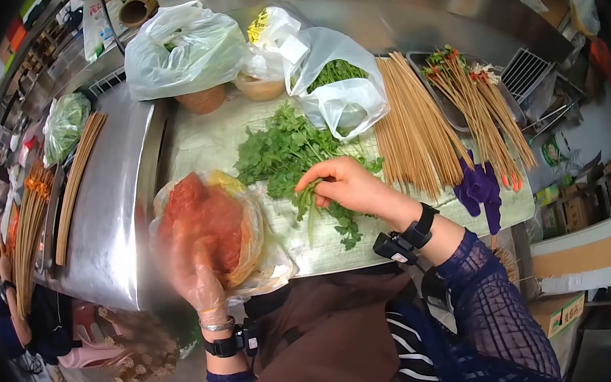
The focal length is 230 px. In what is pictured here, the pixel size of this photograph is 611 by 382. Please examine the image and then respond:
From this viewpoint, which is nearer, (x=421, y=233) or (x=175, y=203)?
(x=421, y=233)

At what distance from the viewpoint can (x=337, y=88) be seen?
0.402 meters

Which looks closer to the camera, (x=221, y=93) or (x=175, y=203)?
(x=175, y=203)

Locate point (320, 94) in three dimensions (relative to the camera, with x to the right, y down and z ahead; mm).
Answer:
(28, -190, 419)

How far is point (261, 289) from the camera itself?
0.340 m

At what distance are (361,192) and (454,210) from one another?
0.285 meters

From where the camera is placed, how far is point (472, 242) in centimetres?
24.7

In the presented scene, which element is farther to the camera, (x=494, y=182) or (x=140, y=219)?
(x=494, y=182)

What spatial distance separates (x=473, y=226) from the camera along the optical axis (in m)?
0.394

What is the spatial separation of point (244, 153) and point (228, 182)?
0.260ft

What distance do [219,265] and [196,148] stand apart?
0.287 m

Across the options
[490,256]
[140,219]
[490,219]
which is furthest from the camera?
[490,219]

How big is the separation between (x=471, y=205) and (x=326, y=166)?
1.142 feet

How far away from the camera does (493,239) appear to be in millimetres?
374

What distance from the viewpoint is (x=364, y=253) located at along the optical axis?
0.398 m

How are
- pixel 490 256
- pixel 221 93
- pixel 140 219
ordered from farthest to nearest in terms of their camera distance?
pixel 221 93 → pixel 140 219 → pixel 490 256

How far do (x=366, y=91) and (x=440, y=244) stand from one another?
0.298 meters

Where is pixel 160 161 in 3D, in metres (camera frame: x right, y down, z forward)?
(-0.359, -0.075, 0.477)

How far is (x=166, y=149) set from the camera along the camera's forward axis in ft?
1.591

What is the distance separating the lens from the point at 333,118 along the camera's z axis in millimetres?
431

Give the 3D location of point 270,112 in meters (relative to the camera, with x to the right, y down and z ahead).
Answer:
(-0.082, -0.182, 0.504)

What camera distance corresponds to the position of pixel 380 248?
31.0cm

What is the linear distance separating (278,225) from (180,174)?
263mm
